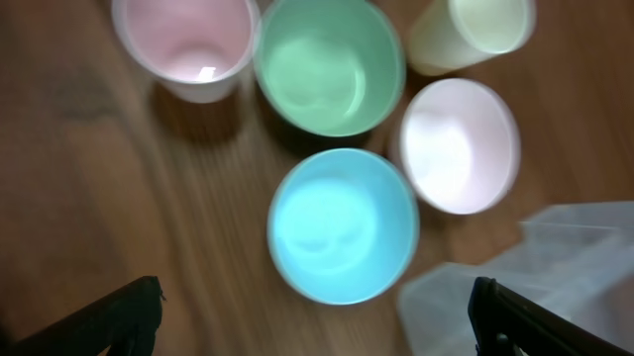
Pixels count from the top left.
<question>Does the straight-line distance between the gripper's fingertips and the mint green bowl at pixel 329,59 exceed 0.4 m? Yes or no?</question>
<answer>no</answer>
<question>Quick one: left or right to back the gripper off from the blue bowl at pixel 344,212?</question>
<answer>left</answer>
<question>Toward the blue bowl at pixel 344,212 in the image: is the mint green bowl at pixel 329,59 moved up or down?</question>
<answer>down</answer>
